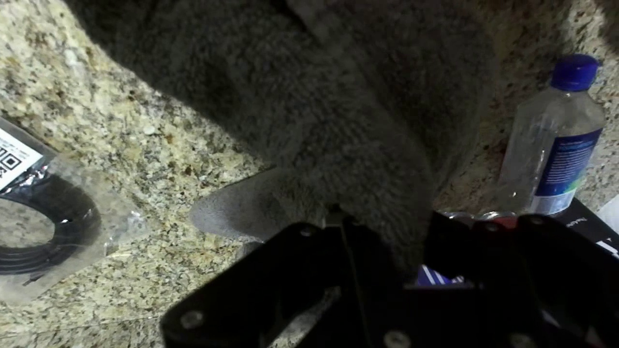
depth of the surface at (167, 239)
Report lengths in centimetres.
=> 39 centimetres
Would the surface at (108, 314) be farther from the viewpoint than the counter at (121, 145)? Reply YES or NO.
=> YES
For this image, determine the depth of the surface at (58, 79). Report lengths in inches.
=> 10 inches
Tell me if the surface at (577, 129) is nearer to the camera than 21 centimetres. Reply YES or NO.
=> NO
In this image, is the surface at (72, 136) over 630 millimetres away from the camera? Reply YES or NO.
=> NO
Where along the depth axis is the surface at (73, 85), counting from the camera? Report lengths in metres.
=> 0.27 metres
